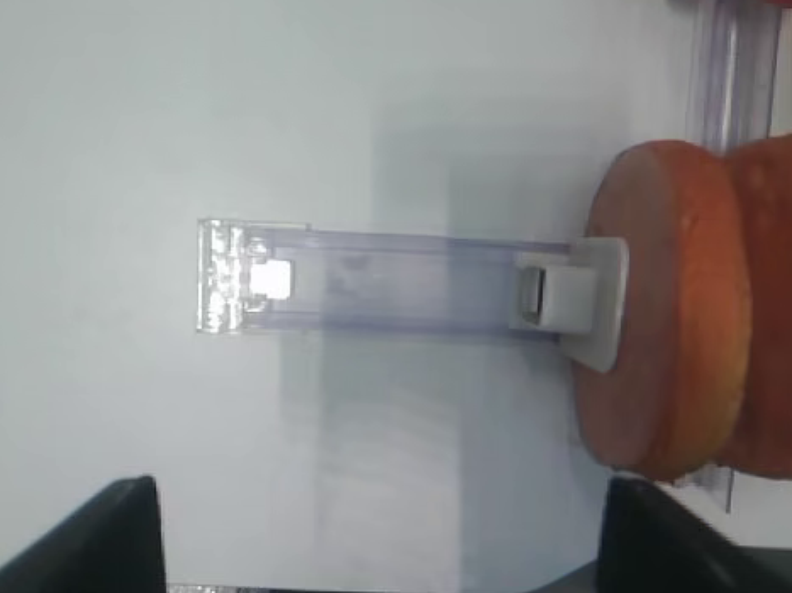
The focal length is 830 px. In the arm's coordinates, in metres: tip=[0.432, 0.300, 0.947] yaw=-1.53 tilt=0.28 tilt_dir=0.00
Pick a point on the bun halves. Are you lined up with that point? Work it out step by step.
Bun halves: pixel (747, 331)
Going straight down, the gripper lands at: (367, 353)
Offset right in the image: about 0.087 m
Offset up in the image: about 0.018 m
Image right, in the arm's axes = (cos(yaw), sin(yaw)) = (cos(-1.53), sin(-1.53)) = (0.041, -0.999)
Image up, in the arm's axes = (-sin(yaw), cos(yaw)) = (0.999, 0.041)
Move = offset right * image right + offset up * image up = 0.087 * (0.041, -0.999) + 0.018 * (0.999, 0.041) = (0.022, -0.086) m
Goal = tip + move = (0.432, 0.300) + (0.022, -0.086) = (0.454, 0.214) m
Distance to move = sqrt(0.022^2 + (-0.086)^2) = 0.089 m
Lined up (within 0.02 m)? 0.089 >= 0.02, so no
